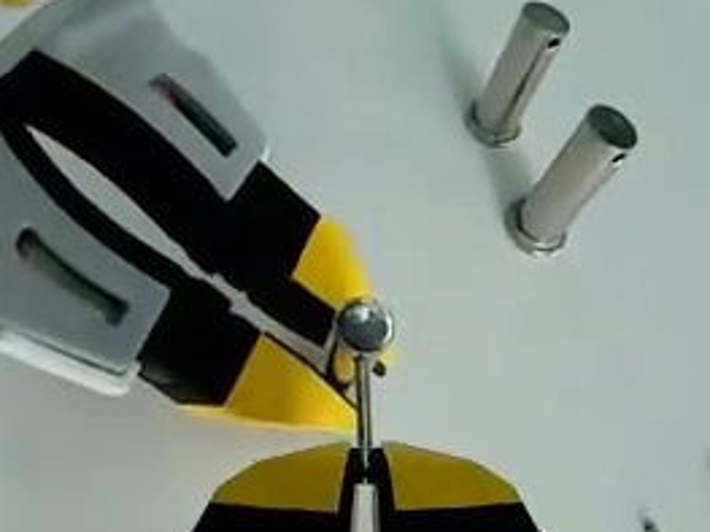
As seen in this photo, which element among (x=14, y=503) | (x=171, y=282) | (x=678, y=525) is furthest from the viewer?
(x=678, y=525)

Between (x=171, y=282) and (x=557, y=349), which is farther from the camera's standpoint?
(x=557, y=349)

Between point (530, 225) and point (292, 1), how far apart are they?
161mm

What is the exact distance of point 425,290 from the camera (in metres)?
0.201

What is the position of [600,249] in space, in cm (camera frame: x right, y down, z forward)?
(10.2, -0.5, 22.3)

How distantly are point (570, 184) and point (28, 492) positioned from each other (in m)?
0.202

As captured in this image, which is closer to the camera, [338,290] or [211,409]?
[211,409]

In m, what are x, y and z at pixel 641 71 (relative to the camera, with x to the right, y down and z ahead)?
(0.169, -0.108, 0.290)

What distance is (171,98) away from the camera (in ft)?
0.406

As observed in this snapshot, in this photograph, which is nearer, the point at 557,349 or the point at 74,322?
the point at 74,322

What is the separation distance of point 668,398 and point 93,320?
20.0 cm

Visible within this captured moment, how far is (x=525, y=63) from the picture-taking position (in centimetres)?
20.2

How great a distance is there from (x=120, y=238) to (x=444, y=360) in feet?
0.384

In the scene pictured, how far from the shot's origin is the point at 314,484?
9.7 centimetres

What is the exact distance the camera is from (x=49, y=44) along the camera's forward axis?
0.102 meters

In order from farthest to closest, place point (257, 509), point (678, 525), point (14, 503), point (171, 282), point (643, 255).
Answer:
point (643, 255) > point (678, 525) > point (14, 503) > point (171, 282) > point (257, 509)

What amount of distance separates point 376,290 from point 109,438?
0.333 feet

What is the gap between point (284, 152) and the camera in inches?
8.60

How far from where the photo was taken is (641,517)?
0.565ft

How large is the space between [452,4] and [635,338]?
0.647ft

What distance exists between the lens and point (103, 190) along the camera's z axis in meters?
0.196

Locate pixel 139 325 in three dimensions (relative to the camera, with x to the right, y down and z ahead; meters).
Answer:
(-0.043, 0.013, 0.110)

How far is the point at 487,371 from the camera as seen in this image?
0.626 ft
